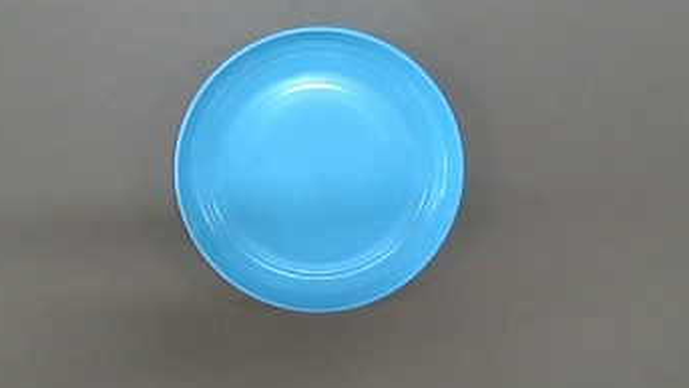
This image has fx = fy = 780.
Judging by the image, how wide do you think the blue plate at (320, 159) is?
~196 millimeters
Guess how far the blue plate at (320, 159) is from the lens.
~549 millimeters
